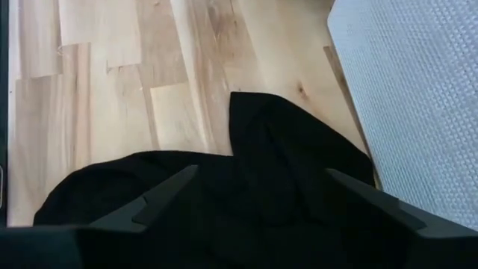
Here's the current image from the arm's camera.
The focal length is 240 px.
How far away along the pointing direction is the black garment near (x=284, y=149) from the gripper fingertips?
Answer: About 13.4 centimeters along the axis.
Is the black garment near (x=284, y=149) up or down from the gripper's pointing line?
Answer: It's down.
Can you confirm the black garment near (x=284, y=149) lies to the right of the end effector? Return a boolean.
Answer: true
